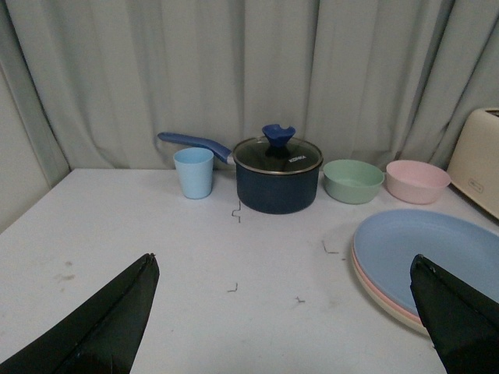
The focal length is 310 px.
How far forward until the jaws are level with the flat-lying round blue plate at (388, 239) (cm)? 30.8 centimetres.
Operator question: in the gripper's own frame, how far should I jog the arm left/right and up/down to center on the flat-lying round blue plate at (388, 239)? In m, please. 0.212 metres right, 0.241 metres down.
